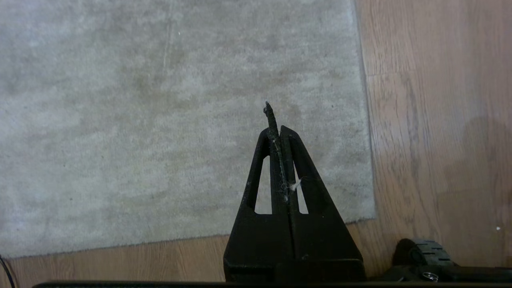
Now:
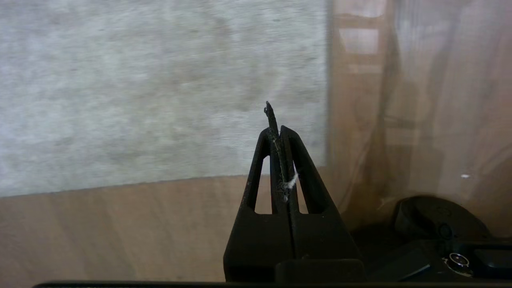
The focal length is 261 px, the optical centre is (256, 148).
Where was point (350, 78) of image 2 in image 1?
[386, 145]
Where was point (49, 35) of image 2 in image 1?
[172, 114]
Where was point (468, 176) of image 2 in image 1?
[499, 228]
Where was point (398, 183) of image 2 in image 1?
[440, 234]
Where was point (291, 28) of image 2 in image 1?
[342, 111]
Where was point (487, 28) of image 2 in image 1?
[475, 112]
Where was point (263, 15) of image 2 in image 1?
[323, 103]
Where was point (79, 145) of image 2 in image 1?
[170, 198]
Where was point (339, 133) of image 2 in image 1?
[383, 188]
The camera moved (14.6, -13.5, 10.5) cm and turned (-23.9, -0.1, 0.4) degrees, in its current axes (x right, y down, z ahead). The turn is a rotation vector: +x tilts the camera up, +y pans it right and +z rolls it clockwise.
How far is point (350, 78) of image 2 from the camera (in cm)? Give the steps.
Match in image 1: (386, 145)
Lens distortion: small
Without the rotation = (386, 145) rotated by (23.9, 0.1, -0.4) degrees = (399, 28)
Disparity in y = 28 - 78 = -50 px
Pixels from centre = 28 - 148 = -120 px
Depth = (focal length × move down - pixels from centre × move ahead) / disparity = (261 × (-13.5) - (-120) × 10.5) / (-50) = (-3523.5 - (-1260)) / (-50) = -2263.5 / (-50) = 45.3 cm
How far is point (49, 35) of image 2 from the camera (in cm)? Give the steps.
Match in image 1: (172, 114)
Lens distortion: small
Without the rotation = (172, 114) rotated by (23.9, 0.1, -0.4) degrees = (158, -10)
Disparity in x = 158 - 49 = 109 px
Pixels from centre = 158 - 256 = -98 px
Depth = (focal length × move right - pixels from centre × move ahead) / disparity = (261 × 14.6 - (-98) × 10.5) / 109 = (3810.6 - (-1029)) / 109 = 4839.6 / 109 = 44.4 cm
